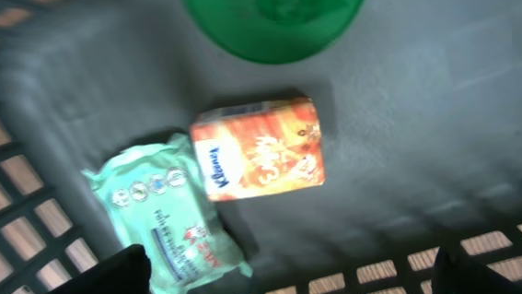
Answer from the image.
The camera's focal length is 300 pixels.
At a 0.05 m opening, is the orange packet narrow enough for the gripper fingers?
no
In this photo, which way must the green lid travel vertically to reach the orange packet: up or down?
down
